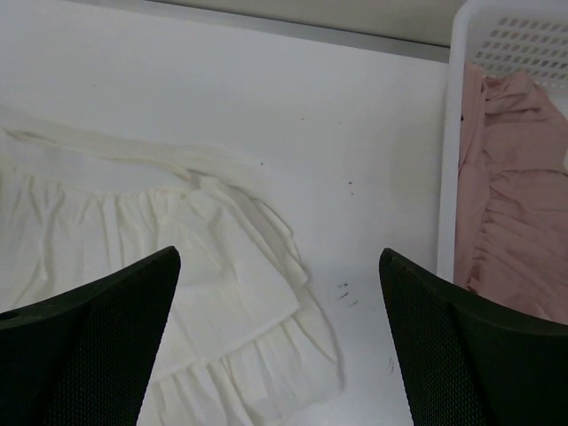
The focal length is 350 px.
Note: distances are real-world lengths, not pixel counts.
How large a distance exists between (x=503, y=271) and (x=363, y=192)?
6.28 inches

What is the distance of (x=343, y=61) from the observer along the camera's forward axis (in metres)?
0.42

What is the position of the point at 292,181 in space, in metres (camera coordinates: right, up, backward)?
(0.001, 0.033, -0.399)

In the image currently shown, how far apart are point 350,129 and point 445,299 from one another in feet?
1.13

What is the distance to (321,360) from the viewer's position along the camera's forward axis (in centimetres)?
37.1

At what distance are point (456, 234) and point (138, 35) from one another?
0.42 m

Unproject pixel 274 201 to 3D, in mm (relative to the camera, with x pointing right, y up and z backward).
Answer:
(-19, 11, -395)

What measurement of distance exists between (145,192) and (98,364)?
297mm

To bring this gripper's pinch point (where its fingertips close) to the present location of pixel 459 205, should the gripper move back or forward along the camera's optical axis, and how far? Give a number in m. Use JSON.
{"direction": "forward", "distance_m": 0.158}

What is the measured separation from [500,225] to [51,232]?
17.98 inches

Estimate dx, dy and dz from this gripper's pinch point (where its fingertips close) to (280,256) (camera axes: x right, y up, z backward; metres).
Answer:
(-0.007, -0.031, -0.237)

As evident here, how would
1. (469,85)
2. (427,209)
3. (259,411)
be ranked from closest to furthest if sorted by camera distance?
(469,85) < (259,411) < (427,209)

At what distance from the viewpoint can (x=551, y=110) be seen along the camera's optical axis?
0.40 meters

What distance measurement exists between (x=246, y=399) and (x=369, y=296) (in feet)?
0.56

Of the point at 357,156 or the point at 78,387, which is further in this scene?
the point at 357,156

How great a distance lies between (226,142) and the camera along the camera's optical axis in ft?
1.32

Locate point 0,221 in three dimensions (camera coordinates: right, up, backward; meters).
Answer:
(-0.320, -0.012, -0.378)

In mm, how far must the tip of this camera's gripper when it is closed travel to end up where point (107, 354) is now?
74

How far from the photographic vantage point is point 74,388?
0.08 meters

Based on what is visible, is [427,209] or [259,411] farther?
[427,209]

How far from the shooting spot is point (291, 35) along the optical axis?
1.409 feet

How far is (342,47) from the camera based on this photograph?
1.396 feet

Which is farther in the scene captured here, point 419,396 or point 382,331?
point 382,331

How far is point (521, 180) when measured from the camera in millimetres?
343

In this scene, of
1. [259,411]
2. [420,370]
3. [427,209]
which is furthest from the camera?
[427,209]

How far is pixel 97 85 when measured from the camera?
408 millimetres

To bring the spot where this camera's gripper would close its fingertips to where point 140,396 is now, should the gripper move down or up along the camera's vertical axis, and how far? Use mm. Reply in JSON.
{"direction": "down", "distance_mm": 42}
